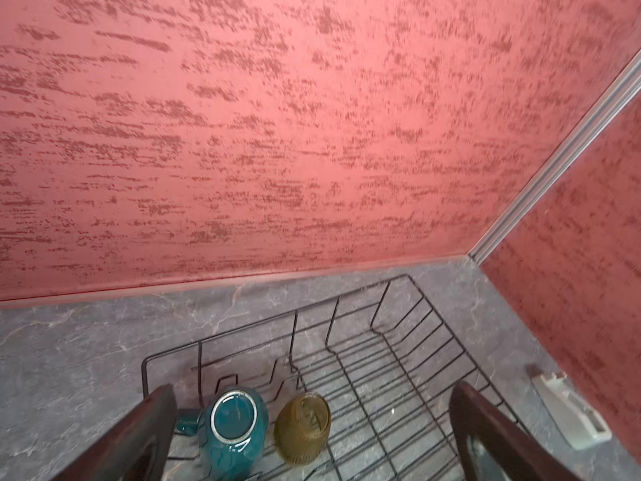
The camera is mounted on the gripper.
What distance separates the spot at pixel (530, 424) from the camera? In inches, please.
21.0 in
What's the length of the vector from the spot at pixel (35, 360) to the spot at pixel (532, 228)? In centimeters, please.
104.8 cm
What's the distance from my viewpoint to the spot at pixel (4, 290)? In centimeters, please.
43.6 cm
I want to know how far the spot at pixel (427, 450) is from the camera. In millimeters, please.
452 mm
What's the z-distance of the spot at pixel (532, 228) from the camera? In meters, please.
0.744 m
